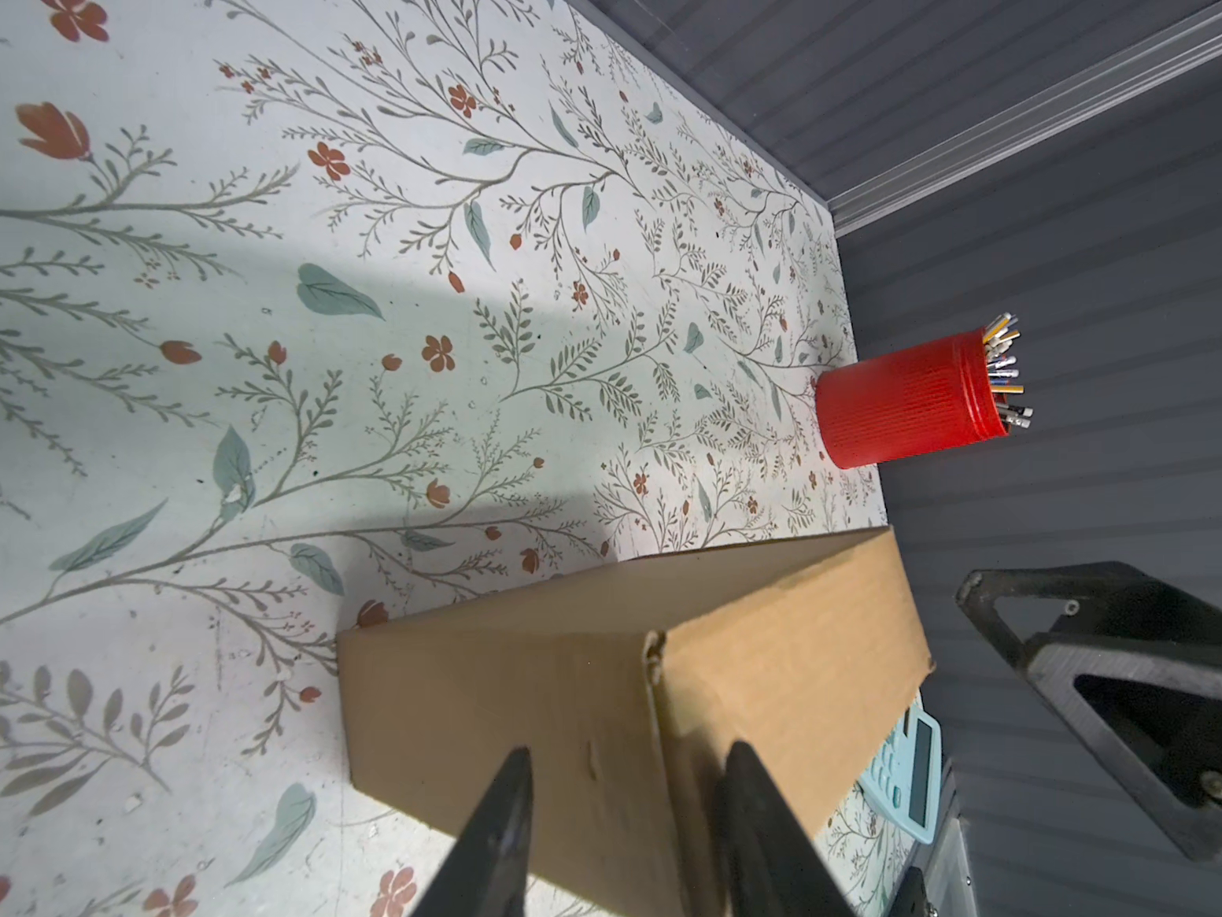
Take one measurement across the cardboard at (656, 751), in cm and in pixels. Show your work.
Real size ≈ 17.5 cm
Opposite edges: (361, 790), (896, 721)
Size in the image = √((896 - 361)² + (790 - 721)²) = 539 px
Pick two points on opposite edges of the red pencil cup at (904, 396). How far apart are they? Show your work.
Real size ≈ 9.8 cm
Opposite edges: (894, 352), (918, 454)
Size in the image = √((918 - 894)² + (454 - 352)²) = 105 px
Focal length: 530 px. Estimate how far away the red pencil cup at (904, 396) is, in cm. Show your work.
Distance = focal length · real size / size in the image = 530 · 9.8 / 105 = 49.5 cm
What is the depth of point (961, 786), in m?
0.717
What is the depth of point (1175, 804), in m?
0.168
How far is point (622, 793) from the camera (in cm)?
9.6
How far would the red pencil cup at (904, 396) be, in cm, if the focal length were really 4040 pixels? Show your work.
Distance = focal length · real size / size in the image = 4040 · 9.8 / 105 = 377.1 cm
